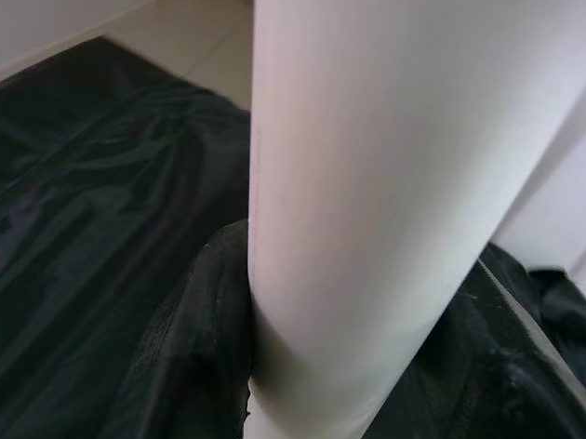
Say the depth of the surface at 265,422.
approximately 8.3 centimetres
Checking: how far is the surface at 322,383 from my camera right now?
approximately 6.9 centimetres
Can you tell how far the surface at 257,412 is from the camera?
approximately 8.3 centimetres
